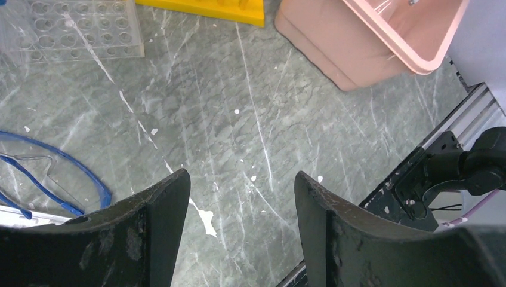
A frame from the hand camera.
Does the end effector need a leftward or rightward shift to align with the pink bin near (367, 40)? Right.
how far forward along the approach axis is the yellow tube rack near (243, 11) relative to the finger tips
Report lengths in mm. About 307 mm.
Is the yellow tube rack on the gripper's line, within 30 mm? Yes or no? No.
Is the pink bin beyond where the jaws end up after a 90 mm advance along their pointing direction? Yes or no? Yes.
